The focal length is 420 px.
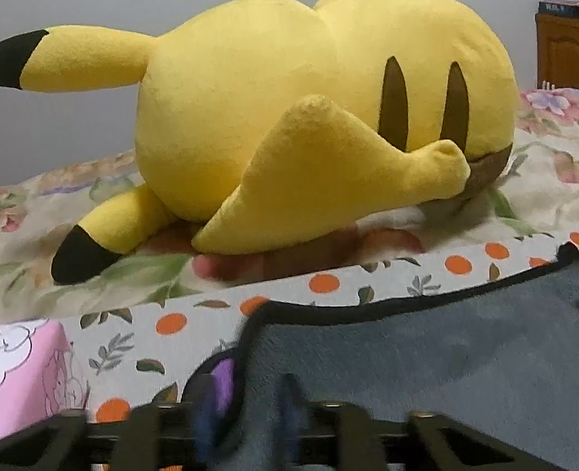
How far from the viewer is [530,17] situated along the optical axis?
4.500ft

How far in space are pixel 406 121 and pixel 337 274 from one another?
154mm

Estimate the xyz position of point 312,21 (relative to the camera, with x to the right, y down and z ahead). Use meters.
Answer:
(0.025, -0.198, 0.351)

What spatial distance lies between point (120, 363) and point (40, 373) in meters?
0.08

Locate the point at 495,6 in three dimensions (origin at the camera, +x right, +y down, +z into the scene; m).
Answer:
(0.827, -0.927, 1.342)

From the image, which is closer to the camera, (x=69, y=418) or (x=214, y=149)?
(x=69, y=418)

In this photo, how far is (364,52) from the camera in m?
0.34

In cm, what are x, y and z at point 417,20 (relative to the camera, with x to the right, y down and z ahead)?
(12.2, -20.3, 34.4)

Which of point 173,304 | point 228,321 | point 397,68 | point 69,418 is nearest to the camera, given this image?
point 69,418

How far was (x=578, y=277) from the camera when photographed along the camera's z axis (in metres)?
0.25

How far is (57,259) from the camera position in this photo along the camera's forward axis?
0.35 metres

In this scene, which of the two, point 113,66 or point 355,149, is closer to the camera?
point 355,149

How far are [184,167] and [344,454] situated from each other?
28.3 centimetres

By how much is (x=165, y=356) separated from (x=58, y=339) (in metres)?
0.07

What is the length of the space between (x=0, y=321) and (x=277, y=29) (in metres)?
0.36

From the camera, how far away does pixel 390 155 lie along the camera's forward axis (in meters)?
0.29

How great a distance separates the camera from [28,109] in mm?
1206

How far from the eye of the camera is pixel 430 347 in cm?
20.9

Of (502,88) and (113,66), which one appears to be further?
(502,88)

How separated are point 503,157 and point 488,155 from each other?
0.03 meters

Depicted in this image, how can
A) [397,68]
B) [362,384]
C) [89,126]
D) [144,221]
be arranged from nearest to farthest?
[362,384]
[397,68]
[144,221]
[89,126]

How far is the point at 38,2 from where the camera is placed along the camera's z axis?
3.441 ft

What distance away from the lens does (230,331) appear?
0.25 meters
